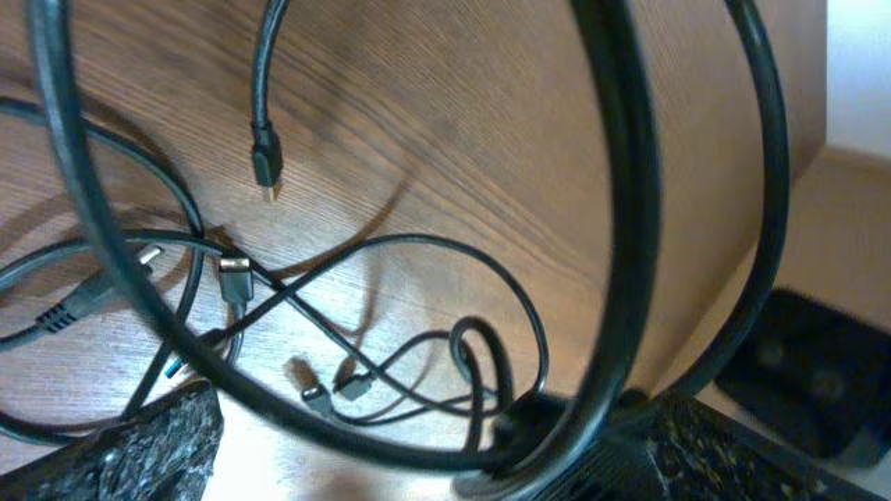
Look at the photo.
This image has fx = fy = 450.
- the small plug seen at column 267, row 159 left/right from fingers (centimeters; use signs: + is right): -8.5
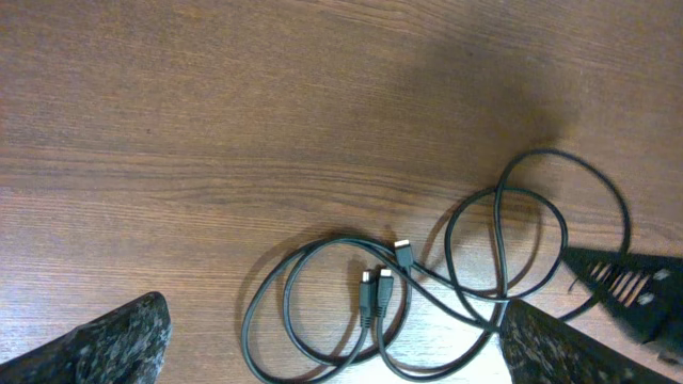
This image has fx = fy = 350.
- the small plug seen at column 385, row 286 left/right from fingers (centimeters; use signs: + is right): +4.0
